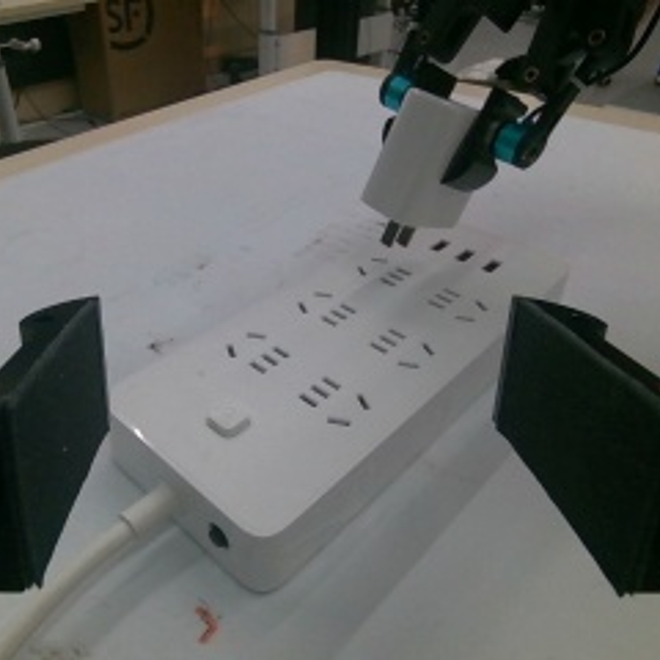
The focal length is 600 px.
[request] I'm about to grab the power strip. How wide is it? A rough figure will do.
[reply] The power strip: about 9 cm.
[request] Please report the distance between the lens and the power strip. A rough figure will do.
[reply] Somewhere near 21 cm.
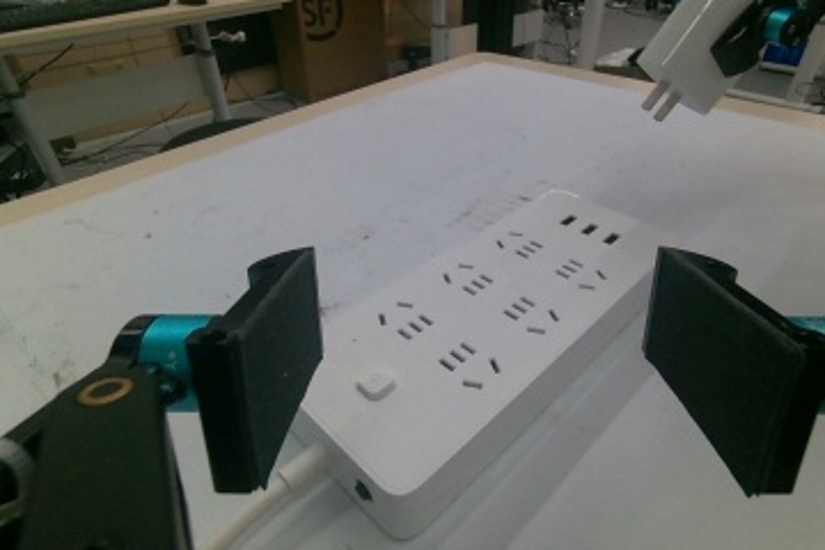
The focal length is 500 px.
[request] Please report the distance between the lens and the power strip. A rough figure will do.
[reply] Somewhere near 21 cm.
